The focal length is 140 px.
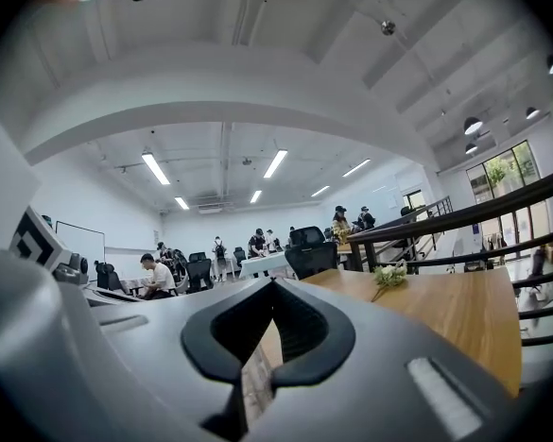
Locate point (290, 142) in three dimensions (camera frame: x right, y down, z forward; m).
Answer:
(0.399, -2.203, 3.640)

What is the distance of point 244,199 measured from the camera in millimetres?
5940

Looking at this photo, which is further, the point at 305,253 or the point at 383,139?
the point at 383,139

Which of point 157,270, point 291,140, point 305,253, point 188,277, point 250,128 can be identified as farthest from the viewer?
point 291,140

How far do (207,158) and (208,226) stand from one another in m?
3.25

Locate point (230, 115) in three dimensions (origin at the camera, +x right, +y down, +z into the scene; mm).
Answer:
(-388, -871, 979)

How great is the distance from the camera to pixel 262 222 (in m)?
6.07

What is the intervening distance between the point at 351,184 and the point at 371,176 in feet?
2.94

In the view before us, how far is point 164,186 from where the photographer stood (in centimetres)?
393.2

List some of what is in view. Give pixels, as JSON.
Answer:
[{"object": "windows", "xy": [504, 169]}]

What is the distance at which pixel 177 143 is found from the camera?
8.044ft

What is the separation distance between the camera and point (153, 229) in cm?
466.1

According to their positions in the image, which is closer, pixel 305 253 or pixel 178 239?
pixel 305 253

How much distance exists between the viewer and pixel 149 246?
167.96 inches

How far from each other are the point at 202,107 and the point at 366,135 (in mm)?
1947

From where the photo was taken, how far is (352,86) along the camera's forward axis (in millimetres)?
1794

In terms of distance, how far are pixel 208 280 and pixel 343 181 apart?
19.738 feet

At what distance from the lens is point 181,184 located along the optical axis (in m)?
4.14
